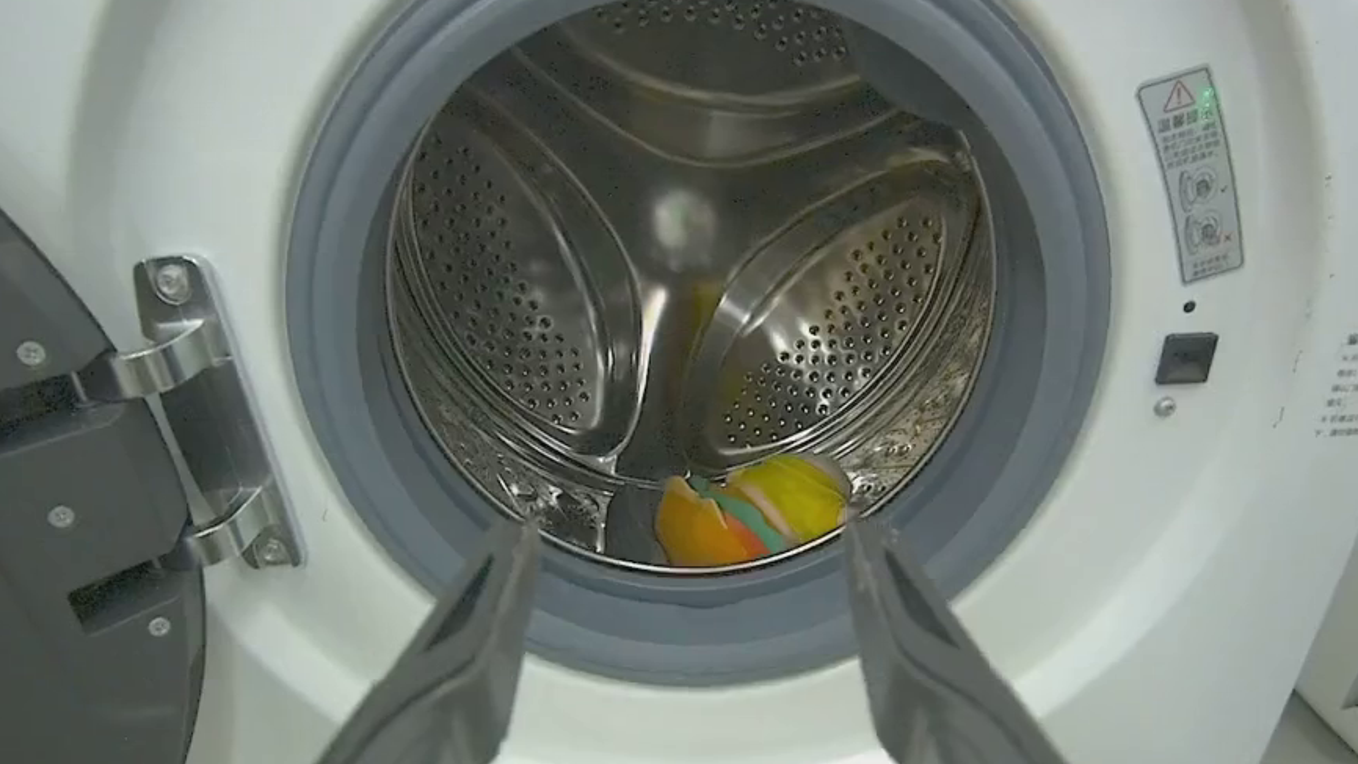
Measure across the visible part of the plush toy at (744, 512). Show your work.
Actual span ≈ 15.8 cm
Edges: (655, 531), (849, 491)
Span in pixels = √((849 - 655)² + (531 - 491)²) = 198 px
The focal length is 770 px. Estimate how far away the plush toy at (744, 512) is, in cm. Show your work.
Depth = focal length · actual span / span in pixels = 770 · 15.8 / 198 = 61.4 cm
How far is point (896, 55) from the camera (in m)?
0.285
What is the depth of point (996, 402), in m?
0.360
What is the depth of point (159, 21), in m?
0.251
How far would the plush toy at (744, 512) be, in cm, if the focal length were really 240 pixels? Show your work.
Depth = focal length · actual span / span in pixels = 240 · 15.8 / 198 = 19.2 cm
